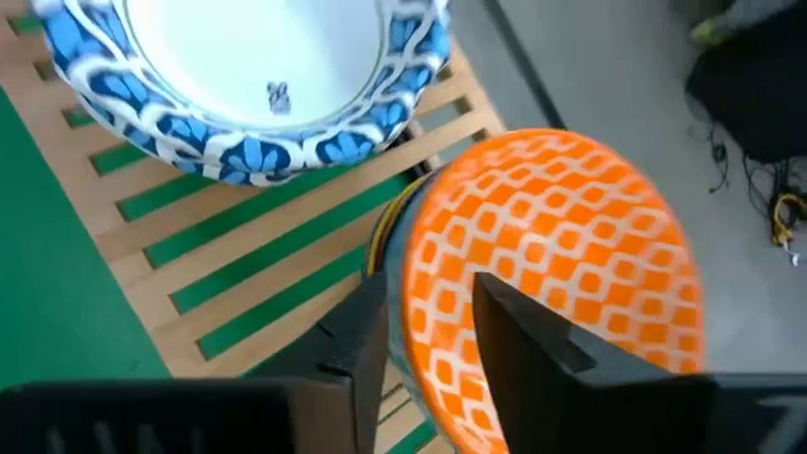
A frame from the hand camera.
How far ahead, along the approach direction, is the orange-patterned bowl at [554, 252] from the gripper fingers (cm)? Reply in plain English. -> The forward offset of the orange-patterned bowl at [554, 252] from the gripper's fingertips along the approach axis is 6.9 cm.
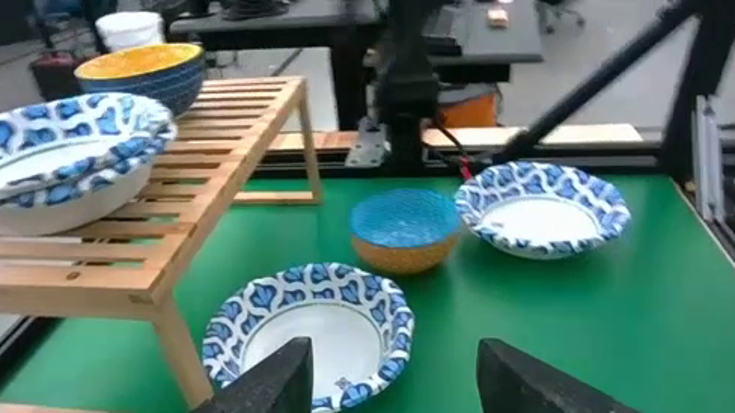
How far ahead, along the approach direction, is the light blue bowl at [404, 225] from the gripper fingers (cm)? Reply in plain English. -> The forward offset of the light blue bowl at [404, 225] from the gripper's fingertips along the approach axis is 43.5 cm.
